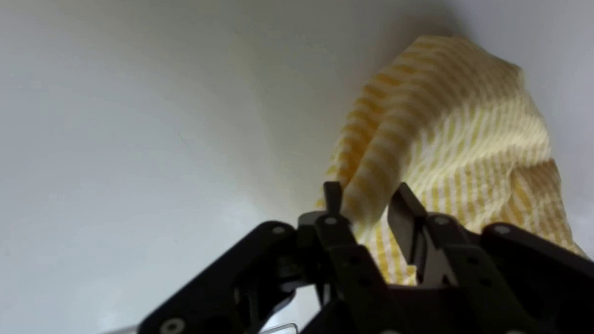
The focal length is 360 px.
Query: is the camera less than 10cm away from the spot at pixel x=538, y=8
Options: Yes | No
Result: No
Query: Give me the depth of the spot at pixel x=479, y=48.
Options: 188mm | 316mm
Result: 188mm
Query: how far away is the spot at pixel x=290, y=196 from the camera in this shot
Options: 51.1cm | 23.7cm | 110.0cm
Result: 23.7cm
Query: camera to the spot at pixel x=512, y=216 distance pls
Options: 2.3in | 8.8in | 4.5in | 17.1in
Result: 8.8in
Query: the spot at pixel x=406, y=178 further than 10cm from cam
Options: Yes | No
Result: Yes
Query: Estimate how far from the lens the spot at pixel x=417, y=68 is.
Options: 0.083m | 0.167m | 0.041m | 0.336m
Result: 0.167m
